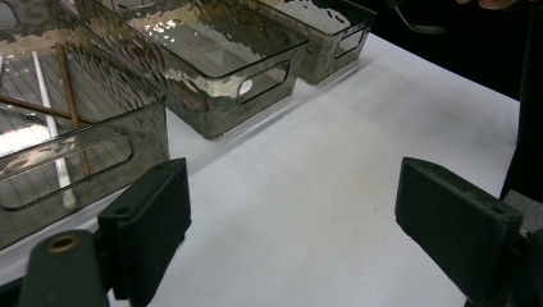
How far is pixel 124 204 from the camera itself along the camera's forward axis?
0.224ft

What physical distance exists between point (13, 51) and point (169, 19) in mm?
207

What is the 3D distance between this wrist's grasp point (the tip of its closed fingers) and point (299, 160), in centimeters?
18.5

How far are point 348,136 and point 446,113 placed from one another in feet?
0.630

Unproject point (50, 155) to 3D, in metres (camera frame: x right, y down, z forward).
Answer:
(-0.135, 0.001, 0.169)

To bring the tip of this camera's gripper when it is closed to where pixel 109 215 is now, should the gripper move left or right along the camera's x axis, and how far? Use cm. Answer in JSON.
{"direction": "left", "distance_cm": 4.7}

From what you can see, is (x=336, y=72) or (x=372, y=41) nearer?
(x=336, y=72)

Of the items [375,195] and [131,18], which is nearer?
[375,195]

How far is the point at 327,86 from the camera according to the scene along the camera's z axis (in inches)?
16.08

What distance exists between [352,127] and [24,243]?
33.4 cm

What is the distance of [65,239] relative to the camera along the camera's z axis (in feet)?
0.203

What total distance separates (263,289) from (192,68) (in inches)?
7.54

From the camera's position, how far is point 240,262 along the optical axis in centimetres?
21.2

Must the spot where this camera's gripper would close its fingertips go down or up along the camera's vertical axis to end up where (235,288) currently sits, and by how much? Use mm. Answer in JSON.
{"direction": "down", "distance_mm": 90}

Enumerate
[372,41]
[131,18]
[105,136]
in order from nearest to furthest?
[105,136]
[131,18]
[372,41]

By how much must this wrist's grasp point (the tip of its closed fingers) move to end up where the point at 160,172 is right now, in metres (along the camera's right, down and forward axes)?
(-0.044, -0.002, -0.027)

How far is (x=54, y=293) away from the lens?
4.7 centimetres

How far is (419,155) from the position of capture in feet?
1.113

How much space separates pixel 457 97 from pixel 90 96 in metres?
0.532

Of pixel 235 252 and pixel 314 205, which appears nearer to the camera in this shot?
pixel 235 252

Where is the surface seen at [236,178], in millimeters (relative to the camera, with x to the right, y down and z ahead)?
(-34, 23, 266)

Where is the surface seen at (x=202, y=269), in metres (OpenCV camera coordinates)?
(-0.051, 0.085, 0.204)

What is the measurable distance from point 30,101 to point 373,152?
37.5 centimetres

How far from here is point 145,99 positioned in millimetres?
239

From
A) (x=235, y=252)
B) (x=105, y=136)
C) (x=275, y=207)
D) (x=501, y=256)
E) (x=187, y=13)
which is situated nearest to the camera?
(x=501, y=256)

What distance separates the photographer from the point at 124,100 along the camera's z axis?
27.7cm

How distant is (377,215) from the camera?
26.6 centimetres
